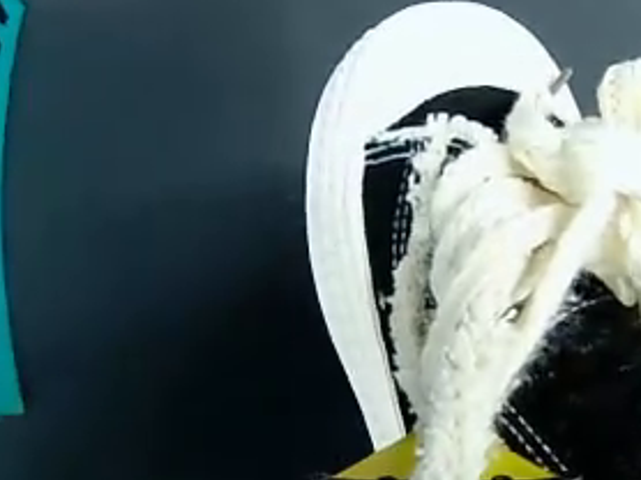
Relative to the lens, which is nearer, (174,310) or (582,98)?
(174,310)

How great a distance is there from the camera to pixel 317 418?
28.9 cm

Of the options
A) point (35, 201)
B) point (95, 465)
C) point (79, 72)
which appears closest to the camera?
point (95, 465)

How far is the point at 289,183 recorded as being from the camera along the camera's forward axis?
33.0 centimetres

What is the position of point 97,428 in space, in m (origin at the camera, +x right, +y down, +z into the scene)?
(-0.153, 0.117, 0.280)

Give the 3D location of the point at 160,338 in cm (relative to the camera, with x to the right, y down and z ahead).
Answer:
(-10.5, 6.0, 29.8)

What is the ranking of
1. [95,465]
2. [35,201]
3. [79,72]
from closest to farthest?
[95,465] < [35,201] < [79,72]

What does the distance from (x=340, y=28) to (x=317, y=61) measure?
0.04m

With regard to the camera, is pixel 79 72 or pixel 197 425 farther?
pixel 79 72

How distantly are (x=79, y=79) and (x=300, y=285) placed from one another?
9.67 inches

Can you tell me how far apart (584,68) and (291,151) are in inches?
10.86

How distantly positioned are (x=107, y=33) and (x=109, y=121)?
0.09 metres

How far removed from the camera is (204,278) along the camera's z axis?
0.31 meters

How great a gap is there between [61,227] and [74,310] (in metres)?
0.06

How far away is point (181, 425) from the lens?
0.28 metres

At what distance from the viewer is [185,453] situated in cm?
27.9

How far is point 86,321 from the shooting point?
29.8 cm

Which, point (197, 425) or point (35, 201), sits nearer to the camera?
point (197, 425)

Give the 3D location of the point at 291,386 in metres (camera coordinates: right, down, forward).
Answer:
(-0.020, 0.090, 0.294)

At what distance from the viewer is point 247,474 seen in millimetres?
278

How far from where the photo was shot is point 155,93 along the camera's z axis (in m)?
0.34

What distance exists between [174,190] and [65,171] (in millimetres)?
92

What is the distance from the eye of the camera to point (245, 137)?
338 millimetres
